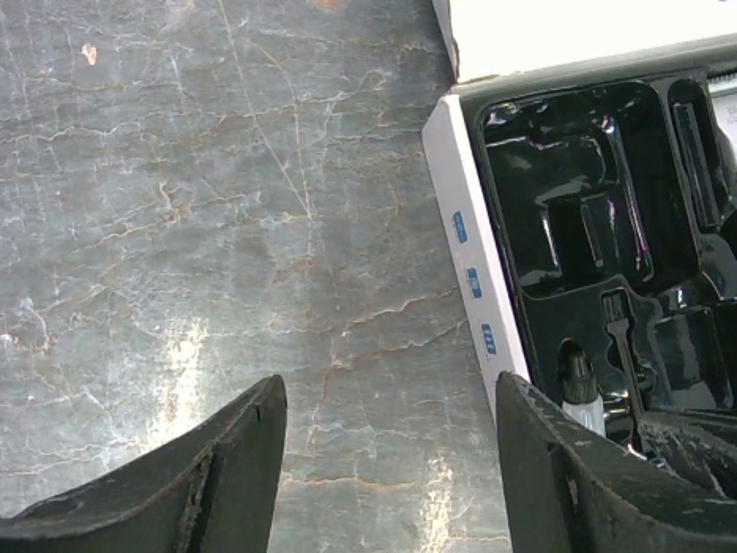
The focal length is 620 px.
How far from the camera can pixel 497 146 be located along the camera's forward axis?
1.127 ft

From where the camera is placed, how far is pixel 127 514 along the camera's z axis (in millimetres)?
71

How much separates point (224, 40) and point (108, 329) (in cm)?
16.3

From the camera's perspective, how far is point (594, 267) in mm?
329

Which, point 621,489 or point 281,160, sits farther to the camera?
point 281,160

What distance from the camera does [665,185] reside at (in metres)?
0.321

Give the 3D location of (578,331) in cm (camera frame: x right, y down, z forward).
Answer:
(10.2, 2.6, 29.5)

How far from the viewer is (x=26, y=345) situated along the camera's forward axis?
1.015 feet

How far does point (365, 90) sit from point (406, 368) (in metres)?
0.154

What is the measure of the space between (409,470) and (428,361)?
60mm

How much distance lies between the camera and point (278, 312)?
12.91 inches

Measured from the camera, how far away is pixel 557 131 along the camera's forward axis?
13.57 inches

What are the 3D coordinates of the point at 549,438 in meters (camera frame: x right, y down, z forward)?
(0.030, 0.027, 0.100)

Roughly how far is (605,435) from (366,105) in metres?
0.213

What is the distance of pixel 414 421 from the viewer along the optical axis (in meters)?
0.332

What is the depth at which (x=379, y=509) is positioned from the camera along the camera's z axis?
0.325 m

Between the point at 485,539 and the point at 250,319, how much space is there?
176mm

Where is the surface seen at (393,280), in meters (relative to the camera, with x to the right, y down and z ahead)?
(0.014, 0.002, 0.338)

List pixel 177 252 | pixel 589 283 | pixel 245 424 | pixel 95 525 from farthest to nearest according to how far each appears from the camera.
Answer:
pixel 177 252
pixel 589 283
pixel 245 424
pixel 95 525

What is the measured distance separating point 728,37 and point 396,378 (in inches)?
9.75

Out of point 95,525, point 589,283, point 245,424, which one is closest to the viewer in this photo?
point 95,525

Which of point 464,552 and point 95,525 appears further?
point 464,552

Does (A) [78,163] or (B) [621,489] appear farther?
(A) [78,163]
